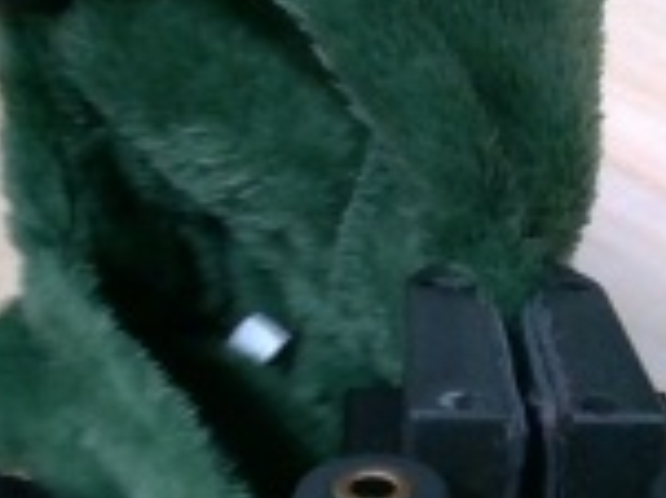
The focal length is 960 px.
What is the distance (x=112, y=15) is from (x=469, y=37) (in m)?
0.068

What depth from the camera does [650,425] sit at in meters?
0.073

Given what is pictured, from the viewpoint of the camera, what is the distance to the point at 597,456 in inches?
2.90

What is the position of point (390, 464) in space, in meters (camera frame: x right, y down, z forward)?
(0.004, 0.016, 0.072)

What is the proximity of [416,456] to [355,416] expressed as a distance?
1.4 centimetres

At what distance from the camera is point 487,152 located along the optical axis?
0.331ft

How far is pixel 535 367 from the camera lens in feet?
0.281

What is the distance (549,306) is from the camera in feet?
0.308

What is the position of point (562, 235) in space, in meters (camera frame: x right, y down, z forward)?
(0.027, -0.002, 0.111)

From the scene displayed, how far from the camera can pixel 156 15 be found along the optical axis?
0.473 feet

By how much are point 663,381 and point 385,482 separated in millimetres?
182

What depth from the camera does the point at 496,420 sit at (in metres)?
0.074

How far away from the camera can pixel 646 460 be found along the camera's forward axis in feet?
0.241

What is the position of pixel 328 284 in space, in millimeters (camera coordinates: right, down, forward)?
(0, 5, 127)

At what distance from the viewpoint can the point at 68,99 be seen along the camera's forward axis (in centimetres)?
15.5
